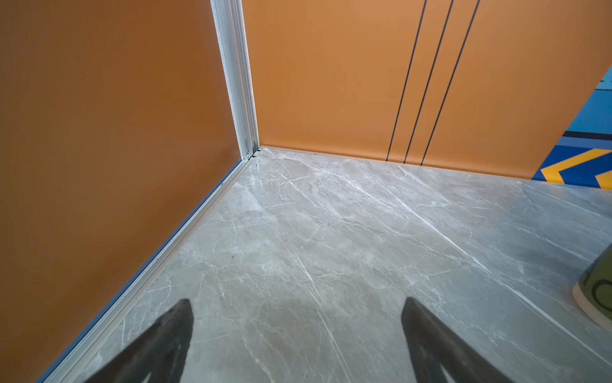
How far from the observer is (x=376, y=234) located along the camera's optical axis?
309 millimetres

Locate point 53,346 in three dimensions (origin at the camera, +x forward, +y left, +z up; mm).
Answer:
(227, 259, -158)

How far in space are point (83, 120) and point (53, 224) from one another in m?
0.103

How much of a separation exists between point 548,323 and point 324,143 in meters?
0.424

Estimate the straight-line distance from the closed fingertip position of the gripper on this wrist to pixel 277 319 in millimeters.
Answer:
156

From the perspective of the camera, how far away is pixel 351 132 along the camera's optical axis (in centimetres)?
48.7

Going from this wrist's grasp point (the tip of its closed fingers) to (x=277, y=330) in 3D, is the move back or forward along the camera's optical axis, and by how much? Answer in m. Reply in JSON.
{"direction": "forward", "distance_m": 0.124}

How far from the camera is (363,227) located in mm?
319

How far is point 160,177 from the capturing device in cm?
32.7

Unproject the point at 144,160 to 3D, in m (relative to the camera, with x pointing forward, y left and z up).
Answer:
(0.299, 0.213, 0.035)

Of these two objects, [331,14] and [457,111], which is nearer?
[331,14]

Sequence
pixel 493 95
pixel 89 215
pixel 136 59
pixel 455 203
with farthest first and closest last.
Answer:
pixel 493 95
pixel 455 203
pixel 136 59
pixel 89 215

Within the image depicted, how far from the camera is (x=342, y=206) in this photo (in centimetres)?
35.5

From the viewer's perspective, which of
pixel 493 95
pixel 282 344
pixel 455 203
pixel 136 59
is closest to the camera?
pixel 282 344

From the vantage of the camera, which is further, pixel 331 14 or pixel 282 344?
pixel 331 14

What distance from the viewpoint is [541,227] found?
0.313 m

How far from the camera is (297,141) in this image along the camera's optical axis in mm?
536

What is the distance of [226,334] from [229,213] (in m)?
0.170

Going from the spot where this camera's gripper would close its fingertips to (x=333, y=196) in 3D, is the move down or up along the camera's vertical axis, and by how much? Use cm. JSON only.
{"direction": "up", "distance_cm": 3.6}

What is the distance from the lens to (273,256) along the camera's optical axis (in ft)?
0.936

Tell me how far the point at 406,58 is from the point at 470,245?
307 mm

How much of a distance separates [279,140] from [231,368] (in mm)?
444

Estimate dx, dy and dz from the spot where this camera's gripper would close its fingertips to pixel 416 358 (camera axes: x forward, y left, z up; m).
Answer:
(-0.010, -0.047, -0.012)

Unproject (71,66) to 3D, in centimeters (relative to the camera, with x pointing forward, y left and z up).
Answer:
(21.2, 22.4, 11.2)

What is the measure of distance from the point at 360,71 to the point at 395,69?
0.208 feet

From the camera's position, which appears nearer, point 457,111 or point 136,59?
point 136,59

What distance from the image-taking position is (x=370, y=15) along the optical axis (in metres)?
0.366
